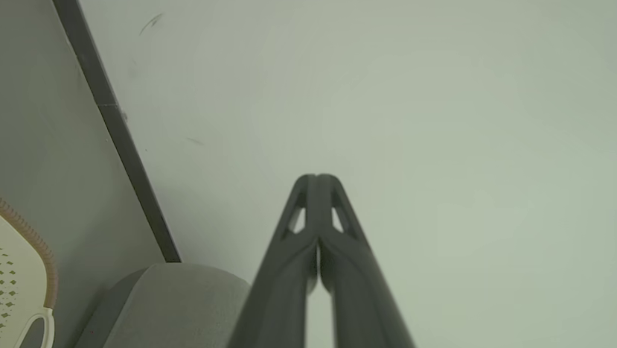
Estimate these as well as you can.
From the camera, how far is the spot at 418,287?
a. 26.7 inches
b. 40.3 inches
b
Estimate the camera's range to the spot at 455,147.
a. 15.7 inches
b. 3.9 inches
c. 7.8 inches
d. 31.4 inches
d
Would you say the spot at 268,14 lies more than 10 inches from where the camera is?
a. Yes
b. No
a
